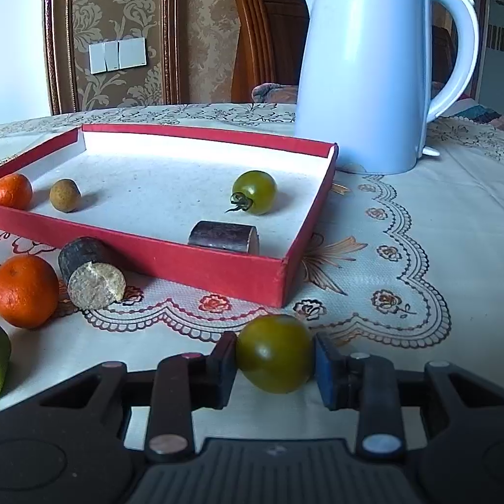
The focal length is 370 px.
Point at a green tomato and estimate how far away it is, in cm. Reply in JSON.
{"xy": [274, 352], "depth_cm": 12.4}
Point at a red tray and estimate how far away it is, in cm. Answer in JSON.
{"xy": [189, 260], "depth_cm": 19.3}
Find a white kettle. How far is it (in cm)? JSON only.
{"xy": [364, 70], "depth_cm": 32.4}
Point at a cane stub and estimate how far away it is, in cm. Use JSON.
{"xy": [93, 274], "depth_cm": 18.0}
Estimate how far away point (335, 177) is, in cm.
35.3
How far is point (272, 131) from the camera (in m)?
0.474
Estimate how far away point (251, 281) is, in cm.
19.1
